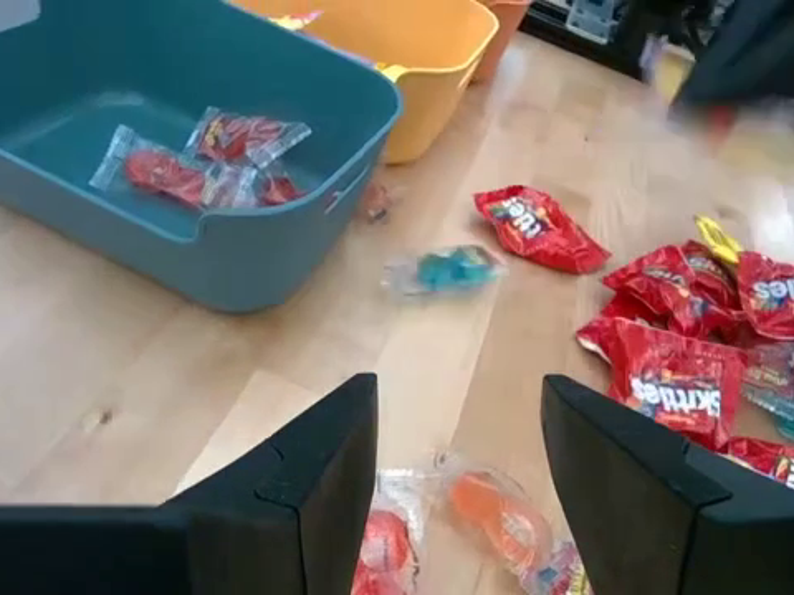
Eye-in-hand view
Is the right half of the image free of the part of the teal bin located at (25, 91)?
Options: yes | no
yes
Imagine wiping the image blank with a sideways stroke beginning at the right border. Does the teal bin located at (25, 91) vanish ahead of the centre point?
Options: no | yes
no
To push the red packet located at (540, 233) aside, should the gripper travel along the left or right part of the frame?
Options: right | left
right
